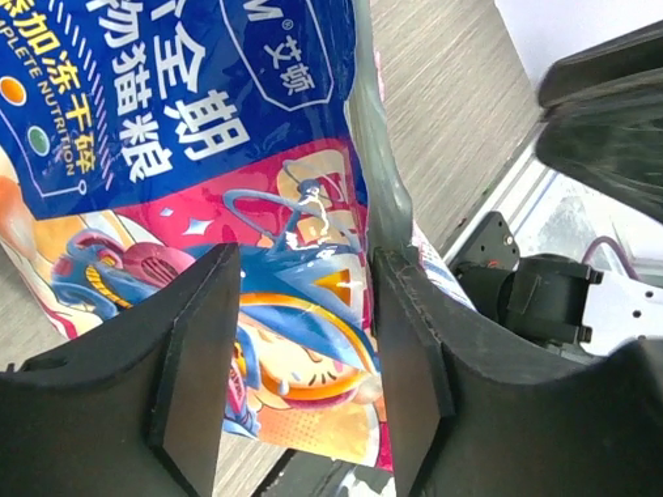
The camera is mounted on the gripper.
### Under 1.5 inches from my fingertips to the pet food bag at column 145, row 39? Reply YES or NO.
NO

